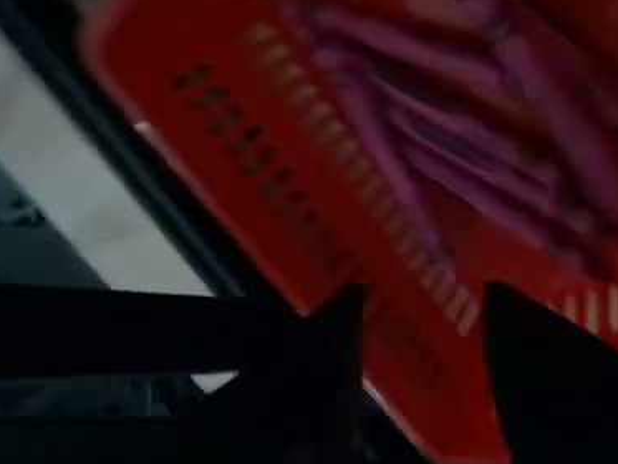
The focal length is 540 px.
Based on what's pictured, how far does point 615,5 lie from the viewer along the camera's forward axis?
112mm

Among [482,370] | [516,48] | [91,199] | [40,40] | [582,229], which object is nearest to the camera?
[516,48]

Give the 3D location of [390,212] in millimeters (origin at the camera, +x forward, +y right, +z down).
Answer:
(177, 27, -6)

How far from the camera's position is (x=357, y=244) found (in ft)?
0.561

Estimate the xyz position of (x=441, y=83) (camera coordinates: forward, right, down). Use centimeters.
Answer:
(14.8, 3.7, -4.2)

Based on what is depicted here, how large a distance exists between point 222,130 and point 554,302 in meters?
0.116

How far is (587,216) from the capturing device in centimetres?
14.4

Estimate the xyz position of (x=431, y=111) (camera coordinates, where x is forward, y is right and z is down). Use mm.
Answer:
(152, 35, -35)

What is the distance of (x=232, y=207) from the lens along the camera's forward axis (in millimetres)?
153

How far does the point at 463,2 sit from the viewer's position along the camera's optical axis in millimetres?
126

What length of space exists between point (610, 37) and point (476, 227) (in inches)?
2.76

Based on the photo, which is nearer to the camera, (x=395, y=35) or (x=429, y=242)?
(x=395, y=35)

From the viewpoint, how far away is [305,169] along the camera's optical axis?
0.549 feet

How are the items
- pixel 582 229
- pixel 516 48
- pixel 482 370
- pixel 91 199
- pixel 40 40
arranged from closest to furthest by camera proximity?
pixel 516 48, pixel 582 229, pixel 482 370, pixel 40 40, pixel 91 199

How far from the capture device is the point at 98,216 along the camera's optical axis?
280mm

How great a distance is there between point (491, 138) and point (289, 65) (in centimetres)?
6.4

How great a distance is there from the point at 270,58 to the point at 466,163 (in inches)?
2.58

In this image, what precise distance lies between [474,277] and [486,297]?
84 millimetres

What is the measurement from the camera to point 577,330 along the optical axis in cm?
7.9

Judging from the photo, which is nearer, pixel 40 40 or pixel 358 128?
pixel 358 128

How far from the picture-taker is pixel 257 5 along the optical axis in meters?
0.156

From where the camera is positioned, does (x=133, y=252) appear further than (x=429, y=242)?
Yes

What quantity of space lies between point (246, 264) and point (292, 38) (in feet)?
0.334
